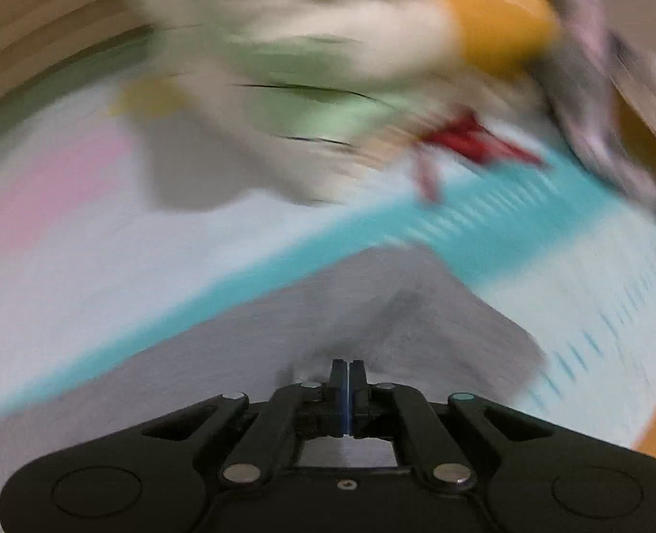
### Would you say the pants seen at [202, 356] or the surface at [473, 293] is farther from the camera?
the surface at [473, 293]

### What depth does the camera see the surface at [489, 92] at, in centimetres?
roughly 33.0 centimetres

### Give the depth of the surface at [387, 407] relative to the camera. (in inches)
roughly 3.7 inches

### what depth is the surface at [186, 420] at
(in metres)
roughly 0.076 metres

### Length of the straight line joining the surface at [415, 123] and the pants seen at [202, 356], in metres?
roughly 0.249 metres

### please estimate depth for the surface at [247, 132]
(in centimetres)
roughly 28.7 centimetres

